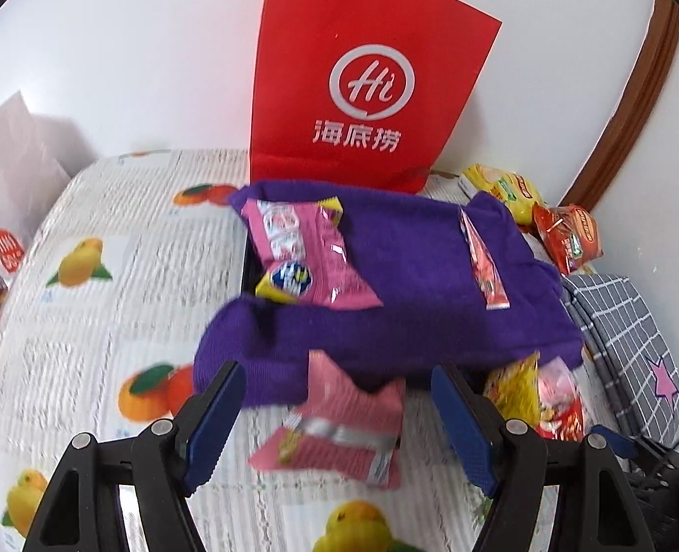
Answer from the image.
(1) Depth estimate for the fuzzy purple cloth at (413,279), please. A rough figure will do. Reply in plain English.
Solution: Estimated at 0.30 metres.
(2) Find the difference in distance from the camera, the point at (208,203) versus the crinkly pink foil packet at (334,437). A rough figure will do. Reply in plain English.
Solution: The point at (208,203) sits 0.18 metres further back.
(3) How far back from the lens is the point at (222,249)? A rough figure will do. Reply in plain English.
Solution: Estimated at 0.28 metres.
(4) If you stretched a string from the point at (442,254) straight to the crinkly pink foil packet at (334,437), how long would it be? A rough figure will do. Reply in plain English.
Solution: ~0.25 metres
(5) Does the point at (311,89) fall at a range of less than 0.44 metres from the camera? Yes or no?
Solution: yes
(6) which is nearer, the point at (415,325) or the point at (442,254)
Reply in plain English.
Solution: The point at (415,325) is closer to the camera.
